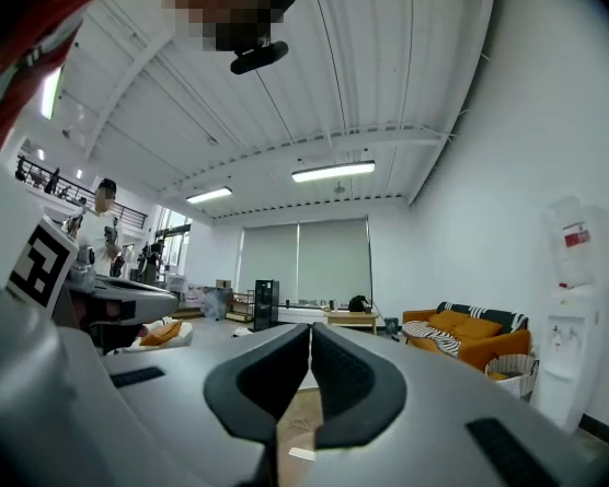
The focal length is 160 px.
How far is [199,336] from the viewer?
2.25m

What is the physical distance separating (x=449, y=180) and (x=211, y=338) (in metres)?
4.16

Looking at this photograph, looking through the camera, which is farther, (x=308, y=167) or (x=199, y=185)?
(x=199, y=185)

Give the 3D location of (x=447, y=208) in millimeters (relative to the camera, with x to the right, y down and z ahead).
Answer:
(1978, -494, 1818)

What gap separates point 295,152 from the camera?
201.6 cm

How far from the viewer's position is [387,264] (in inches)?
122.22

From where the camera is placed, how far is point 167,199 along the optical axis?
3209 mm

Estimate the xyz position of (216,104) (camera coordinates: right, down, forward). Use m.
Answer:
(-0.991, -1.519, 1.400)

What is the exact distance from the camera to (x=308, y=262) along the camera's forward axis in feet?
12.31

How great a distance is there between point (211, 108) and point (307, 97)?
1.07m

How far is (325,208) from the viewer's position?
3.69 meters

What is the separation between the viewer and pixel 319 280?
141.61 inches

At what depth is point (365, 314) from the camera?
8.249 ft

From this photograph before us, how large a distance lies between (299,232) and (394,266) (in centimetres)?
226.4

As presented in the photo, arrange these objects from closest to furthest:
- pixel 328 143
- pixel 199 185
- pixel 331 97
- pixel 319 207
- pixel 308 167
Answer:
pixel 331 97
pixel 328 143
pixel 308 167
pixel 199 185
pixel 319 207

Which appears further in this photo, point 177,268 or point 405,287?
point 177,268

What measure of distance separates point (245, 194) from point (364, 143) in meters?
2.54

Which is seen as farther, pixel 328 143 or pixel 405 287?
pixel 405 287

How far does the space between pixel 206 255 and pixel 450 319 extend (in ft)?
18.20

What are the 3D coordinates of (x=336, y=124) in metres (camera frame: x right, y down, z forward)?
(0.365, -1.420, 1.695)

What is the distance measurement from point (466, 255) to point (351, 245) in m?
2.25

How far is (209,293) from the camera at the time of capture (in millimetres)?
3587

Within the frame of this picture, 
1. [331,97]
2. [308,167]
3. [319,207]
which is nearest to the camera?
[331,97]
